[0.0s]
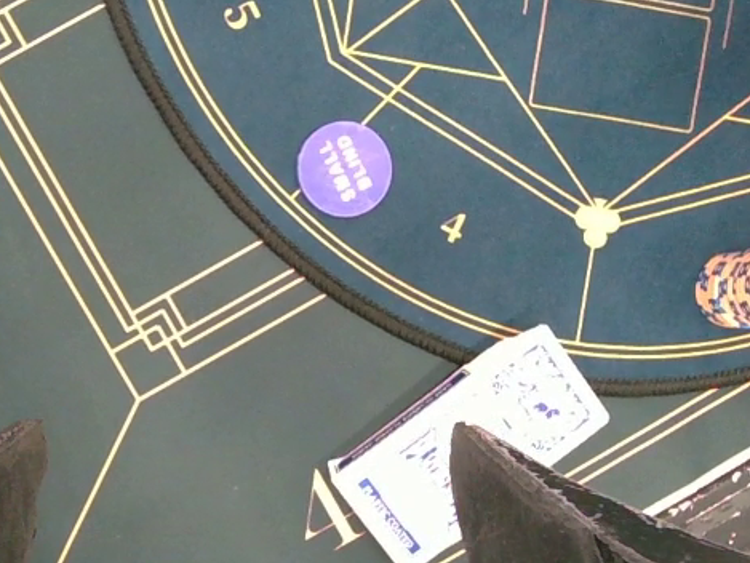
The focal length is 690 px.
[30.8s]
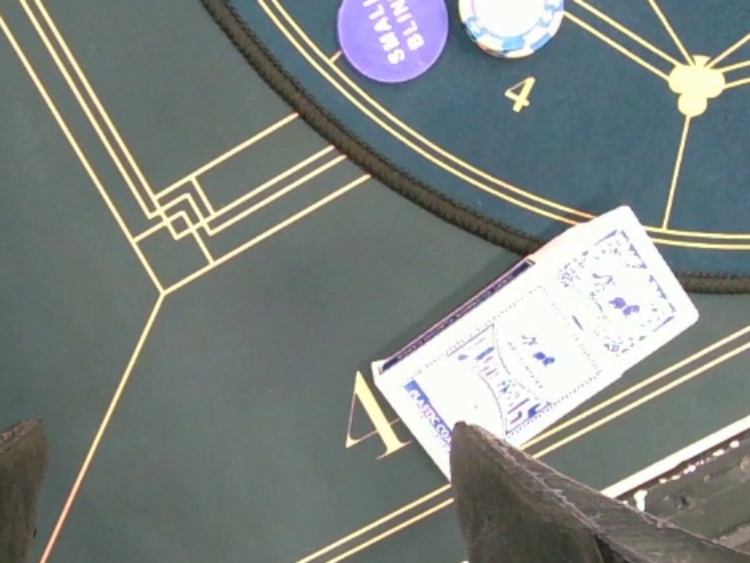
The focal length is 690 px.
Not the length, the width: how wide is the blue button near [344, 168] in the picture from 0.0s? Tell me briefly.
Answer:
roughly 4.8 centimeters
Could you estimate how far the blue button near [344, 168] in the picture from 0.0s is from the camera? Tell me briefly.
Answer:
The camera is 34.3 centimeters from the blue button near [344, 168] in the picture from 0.0s.
